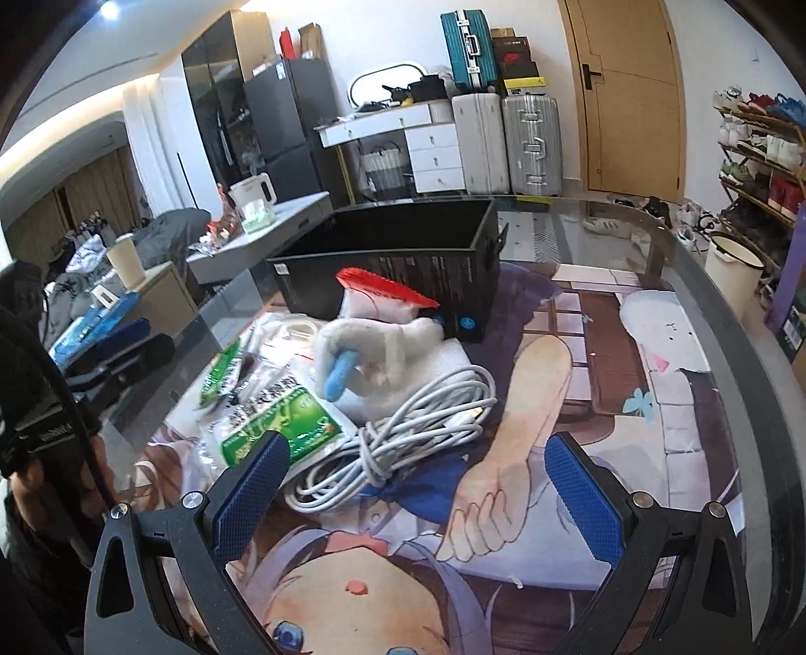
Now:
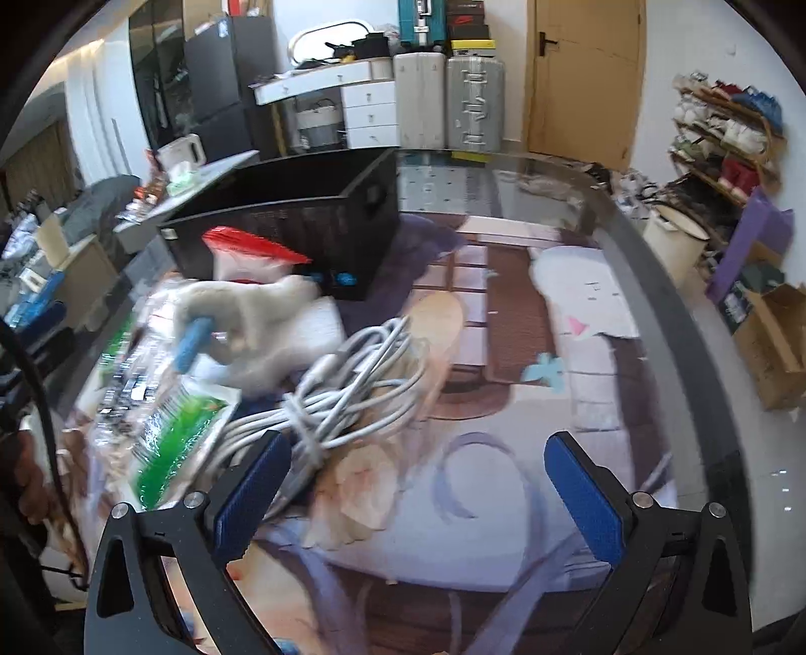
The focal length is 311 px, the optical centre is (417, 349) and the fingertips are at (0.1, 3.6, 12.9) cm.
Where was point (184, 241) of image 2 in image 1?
[294, 278]
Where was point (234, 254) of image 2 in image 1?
[369, 295]
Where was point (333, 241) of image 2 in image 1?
[460, 288]
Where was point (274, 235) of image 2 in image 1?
[402, 279]
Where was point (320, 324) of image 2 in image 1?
[452, 363]
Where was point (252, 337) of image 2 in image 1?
[395, 372]
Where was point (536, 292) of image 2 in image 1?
[627, 335]
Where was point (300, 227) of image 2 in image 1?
[429, 274]
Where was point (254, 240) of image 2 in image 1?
[386, 283]
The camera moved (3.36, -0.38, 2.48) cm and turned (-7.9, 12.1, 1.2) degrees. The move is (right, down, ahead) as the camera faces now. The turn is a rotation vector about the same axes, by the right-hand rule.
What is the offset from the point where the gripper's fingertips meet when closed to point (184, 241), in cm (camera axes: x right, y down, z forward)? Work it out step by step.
Same point in image 1: (294, 278)
Lens distortion: too large to triangulate
Estimated depth ≈ 17.8 cm
Right of the camera ≈ -18.1 cm
Down from the camera ≈ -8.3 cm
Offset = (right, down, depth) - fingertips = (-18.1, -8.3, 17.8) - (0.1, 3.6, 12.9) = (-18.2, -11.9, 4.9) cm
Between the fingers? no
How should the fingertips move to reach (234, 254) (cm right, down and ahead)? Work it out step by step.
Same point in image 1: (369, 295)
Lens distortion: too large to triangulate
Estimated depth ≈ 14.6 cm
Right of the camera ≈ -10.3 cm
Down from the camera ≈ -5.3 cm
Offset = (right, down, depth) - fingertips = (-10.3, -5.3, 14.6) - (0.1, 3.6, 12.9) = (-10.4, -8.9, 1.7) cm
Between the fingers? no
